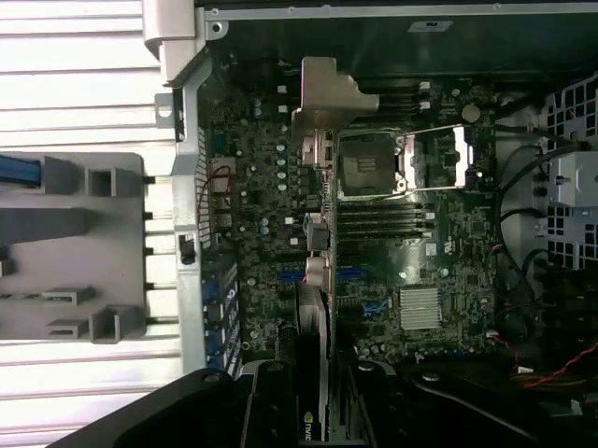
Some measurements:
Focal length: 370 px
Input: For this image, determine the depth of the spot at [44, 345]. I need it in centimeters.
Output: about 41.4 cm
Input: Say the depth of the processor socket at [370, 168]. I need it in centimeters.
Output: about 39.3 cm
Input: What depth would a depth sensor at the camera report for the spot at [84, 206] in centimeters?
Output: about 40.2 cm
